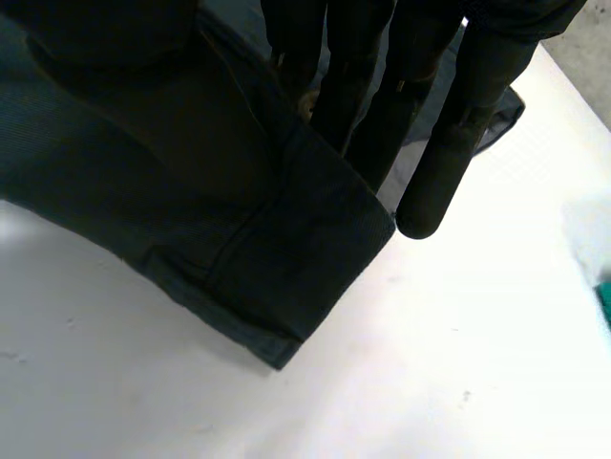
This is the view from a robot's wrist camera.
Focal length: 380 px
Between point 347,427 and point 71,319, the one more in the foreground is point 71,319.
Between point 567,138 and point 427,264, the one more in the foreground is point 427,264.
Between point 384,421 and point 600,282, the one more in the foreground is point 384,421.
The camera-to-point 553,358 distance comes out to 9.6 inches.
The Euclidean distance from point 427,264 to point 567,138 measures 14.1 inches.
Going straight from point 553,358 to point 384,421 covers 6.0 inches.
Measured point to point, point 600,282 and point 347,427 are 11.7 inches apart.
